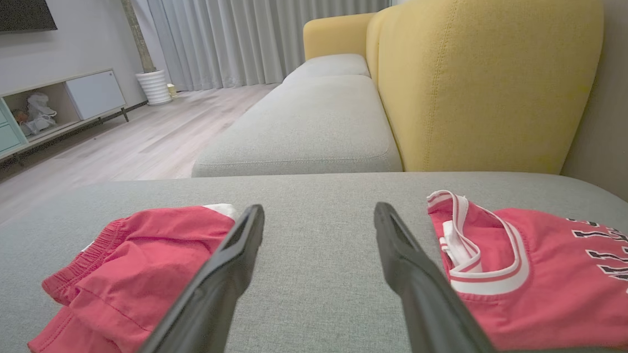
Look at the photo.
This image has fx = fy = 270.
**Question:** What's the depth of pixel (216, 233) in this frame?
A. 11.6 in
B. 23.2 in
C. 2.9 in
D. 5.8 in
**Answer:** A

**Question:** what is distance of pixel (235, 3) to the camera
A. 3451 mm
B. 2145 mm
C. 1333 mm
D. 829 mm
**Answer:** A

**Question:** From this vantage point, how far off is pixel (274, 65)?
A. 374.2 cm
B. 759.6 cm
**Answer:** A

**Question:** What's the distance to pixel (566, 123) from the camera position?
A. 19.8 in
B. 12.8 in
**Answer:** A

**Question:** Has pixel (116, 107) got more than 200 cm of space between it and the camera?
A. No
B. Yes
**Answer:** B

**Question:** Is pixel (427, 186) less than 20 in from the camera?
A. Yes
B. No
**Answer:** A

